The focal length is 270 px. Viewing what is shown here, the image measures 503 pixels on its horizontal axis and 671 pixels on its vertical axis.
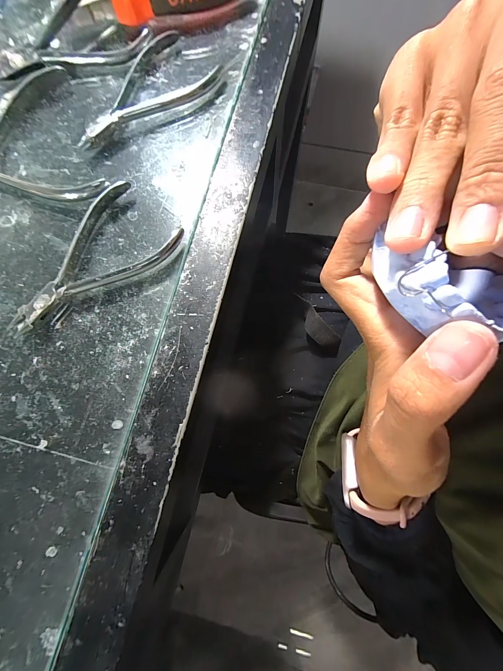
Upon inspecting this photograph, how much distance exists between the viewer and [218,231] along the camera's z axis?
190 mm

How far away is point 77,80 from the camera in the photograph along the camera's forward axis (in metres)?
0.22

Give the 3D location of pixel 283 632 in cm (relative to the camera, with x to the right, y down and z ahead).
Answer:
(9.5, 88.7, 78.4)

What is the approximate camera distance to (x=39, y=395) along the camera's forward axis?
0.551 ft

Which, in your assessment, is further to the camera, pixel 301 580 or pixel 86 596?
pixel 301 580

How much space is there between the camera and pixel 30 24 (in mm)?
230

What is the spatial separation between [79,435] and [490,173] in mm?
220

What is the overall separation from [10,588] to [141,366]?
137 mm

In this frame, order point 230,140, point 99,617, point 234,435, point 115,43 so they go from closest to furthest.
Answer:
1. point 99,617
2. point 230,140
3. point 115,43
4. point 234,435

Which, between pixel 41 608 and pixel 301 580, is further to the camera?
pixel 301 580

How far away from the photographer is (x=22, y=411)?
0.17 m

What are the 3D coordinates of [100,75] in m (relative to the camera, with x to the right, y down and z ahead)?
(-0.120, -0.208, 0.216)

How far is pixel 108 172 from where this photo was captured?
20.0cm

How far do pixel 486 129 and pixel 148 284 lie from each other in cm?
17.6

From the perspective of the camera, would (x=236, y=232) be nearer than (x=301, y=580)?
Yes

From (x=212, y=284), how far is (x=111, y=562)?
17.5cm

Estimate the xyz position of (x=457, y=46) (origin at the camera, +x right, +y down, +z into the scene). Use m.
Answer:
(0.071, -0.099, 0.091)

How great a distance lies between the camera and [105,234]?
18.9 centimetres

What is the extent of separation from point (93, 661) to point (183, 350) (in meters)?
0.17

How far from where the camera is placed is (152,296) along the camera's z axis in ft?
0.60

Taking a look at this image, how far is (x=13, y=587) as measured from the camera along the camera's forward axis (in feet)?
0.48

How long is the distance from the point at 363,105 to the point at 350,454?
995 millimetres

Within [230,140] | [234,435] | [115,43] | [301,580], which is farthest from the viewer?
[301,580]
